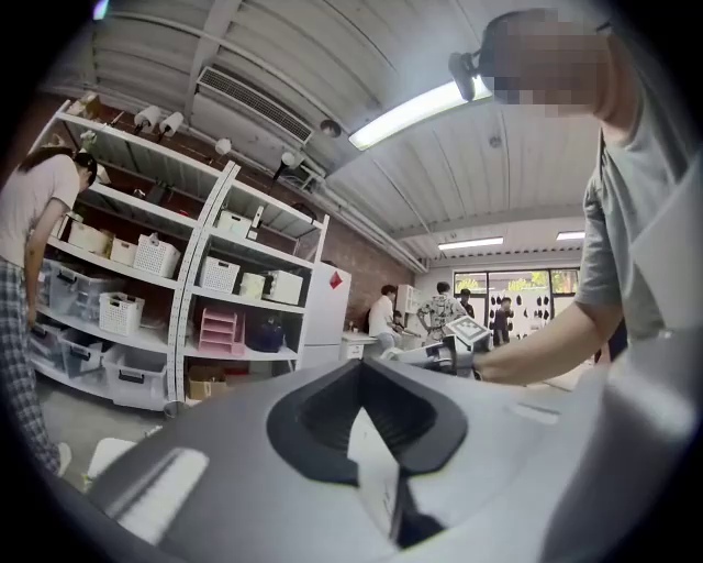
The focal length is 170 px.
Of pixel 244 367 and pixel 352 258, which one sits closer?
pixel 244 367

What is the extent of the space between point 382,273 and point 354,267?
920 millimetres

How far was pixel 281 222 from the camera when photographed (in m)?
1.607

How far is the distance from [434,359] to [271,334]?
4.263 ft

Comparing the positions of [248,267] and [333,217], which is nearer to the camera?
[248,267]

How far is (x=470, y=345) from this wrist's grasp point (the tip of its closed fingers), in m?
0.231

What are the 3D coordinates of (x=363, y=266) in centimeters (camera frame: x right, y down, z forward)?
(17.1, -25.4, 306.9)

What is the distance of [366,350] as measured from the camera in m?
2.671

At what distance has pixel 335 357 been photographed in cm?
177.3

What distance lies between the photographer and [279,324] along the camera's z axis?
1.337 metres

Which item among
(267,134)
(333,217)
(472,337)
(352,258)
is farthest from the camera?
(352,258)

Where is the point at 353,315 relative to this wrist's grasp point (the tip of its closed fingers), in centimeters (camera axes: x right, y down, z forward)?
(-2.0, 54.8, 271.0)

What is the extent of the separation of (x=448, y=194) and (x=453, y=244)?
1.072m

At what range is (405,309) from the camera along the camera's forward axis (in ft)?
12.235

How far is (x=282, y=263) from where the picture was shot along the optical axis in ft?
4.972

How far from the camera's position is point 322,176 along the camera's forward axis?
190.1cm

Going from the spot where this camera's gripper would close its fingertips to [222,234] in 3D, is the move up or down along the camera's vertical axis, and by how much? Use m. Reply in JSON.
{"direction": "up", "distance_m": 0.377}

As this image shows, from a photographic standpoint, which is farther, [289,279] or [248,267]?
[248,267]

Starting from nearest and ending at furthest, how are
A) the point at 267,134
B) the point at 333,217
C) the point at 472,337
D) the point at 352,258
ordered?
the point at 472,337, the point at 267,134, the point at 333,217, the point at 352,258

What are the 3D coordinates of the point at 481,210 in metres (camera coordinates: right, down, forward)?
(2.058, -1.124, 2.168)

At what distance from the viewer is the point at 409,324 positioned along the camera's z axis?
13.862 ft

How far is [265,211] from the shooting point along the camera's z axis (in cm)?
140.4

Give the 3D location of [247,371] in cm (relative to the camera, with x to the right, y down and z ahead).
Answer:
(-111.5, 95.6, 144.0)

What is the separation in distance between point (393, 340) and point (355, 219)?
2.017 m

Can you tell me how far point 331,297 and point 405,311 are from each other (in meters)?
2.526

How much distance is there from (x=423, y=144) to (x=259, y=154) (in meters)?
1.806

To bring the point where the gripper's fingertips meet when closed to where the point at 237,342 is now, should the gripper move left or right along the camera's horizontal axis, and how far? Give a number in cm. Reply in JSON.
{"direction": "left", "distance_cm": 87.1}
